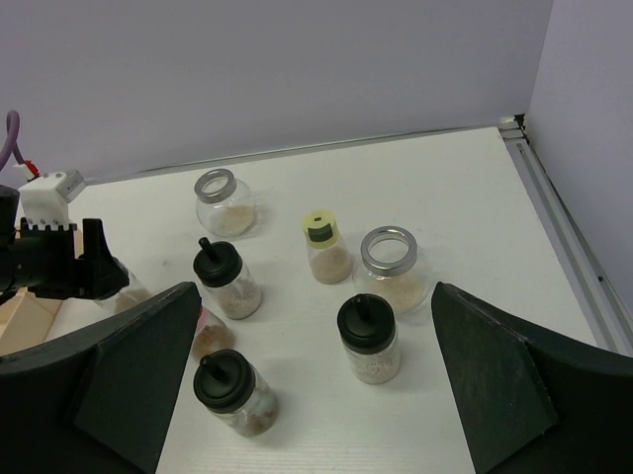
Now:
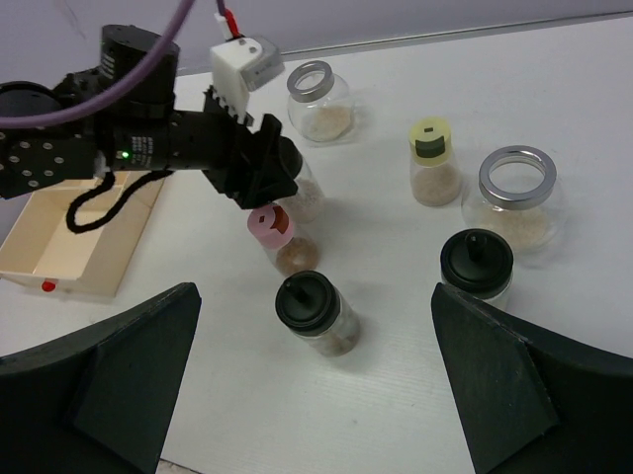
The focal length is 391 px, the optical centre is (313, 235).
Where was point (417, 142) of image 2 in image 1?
[309, 230]
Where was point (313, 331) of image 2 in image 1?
[230, 406]
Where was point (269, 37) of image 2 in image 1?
[176, 149]
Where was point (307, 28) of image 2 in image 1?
[210, 142]
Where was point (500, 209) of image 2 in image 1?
[382, 278]
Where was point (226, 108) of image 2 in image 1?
moved
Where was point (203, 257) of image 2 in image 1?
hidden
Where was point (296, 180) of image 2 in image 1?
moved
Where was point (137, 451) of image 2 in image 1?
on the gripper
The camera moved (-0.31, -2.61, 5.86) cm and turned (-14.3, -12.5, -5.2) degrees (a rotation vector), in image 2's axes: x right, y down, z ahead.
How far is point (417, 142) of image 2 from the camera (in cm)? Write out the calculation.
Match in image 1: (309, 230)
Lens distortion: small
With the camera's turn undone = (309, 230) rotated by (14.3, 12.5, 5.2) degrees = (402, 132)
Disparity in x = 402 − 417 = -15 px
Pixels from centre = 402 − 313 = 89 px
Depth = (focal length × move right − pixels from centre × move ahead) / disparity = (391 × (-0.31) − 89 × 5.86) / (-15) = (-121.21 − 521.54) / (-15) = -642.75 / (-15) = 42.9 cm
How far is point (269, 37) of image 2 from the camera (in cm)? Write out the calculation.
Match in image 1: (176, 149)
Lens distortion: small
With the camera's turn undone = (176, 149) rotated by (14.3, 12.5, 5.2) degrees = (272, 36)
Disparity in x = 272 − 269 = 3 px, too small to triangulate
Estimated depth ≈ 78.3 cm
